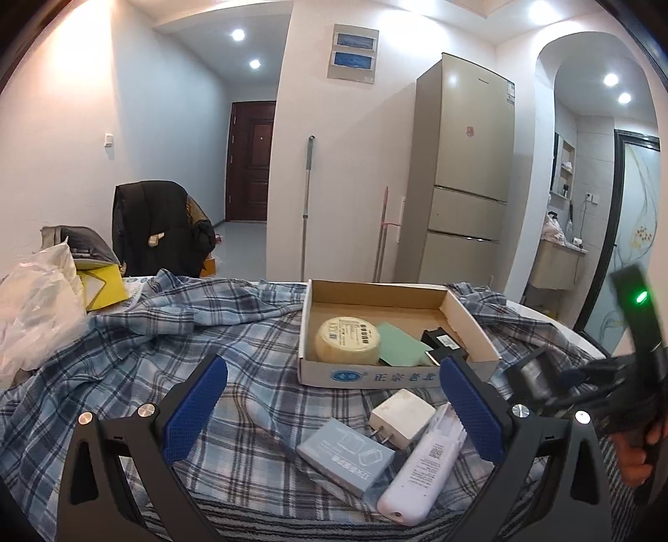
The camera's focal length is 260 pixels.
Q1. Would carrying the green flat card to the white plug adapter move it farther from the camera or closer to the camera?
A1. closer

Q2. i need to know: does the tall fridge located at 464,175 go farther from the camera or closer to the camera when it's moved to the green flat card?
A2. closer

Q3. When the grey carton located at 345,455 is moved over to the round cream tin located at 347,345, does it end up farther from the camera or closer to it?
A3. farther

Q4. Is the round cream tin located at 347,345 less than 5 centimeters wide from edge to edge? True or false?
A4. false

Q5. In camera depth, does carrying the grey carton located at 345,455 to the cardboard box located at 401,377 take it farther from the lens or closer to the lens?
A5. farther

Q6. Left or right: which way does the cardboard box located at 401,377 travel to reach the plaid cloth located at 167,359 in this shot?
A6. left

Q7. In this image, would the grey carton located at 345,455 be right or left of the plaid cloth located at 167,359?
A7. right

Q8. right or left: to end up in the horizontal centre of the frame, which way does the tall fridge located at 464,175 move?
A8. left

